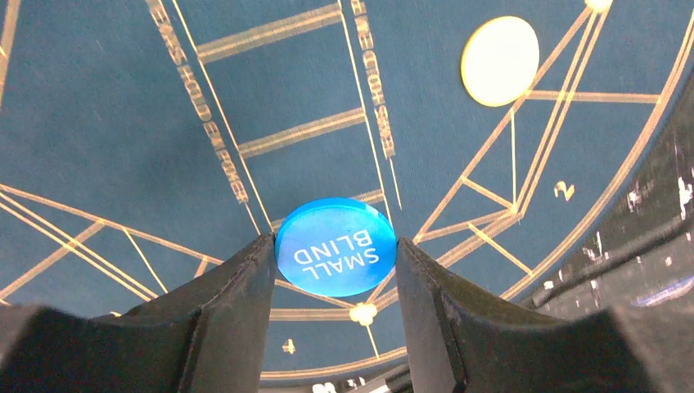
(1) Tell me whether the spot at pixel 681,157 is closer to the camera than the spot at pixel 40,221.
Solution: no
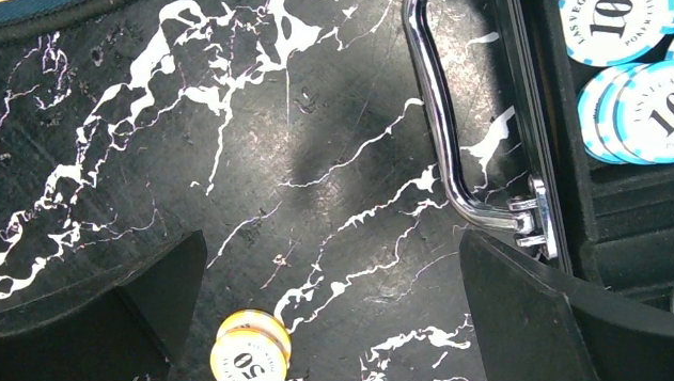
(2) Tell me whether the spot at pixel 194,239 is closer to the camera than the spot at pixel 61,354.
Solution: no
